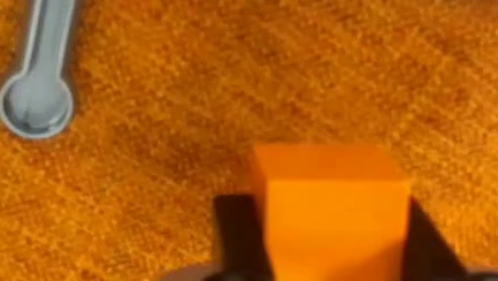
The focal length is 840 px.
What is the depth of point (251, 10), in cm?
17.6
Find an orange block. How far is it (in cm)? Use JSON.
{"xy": [331, 189], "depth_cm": 14.8}
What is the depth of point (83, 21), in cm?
17.3
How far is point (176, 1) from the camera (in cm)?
17.3
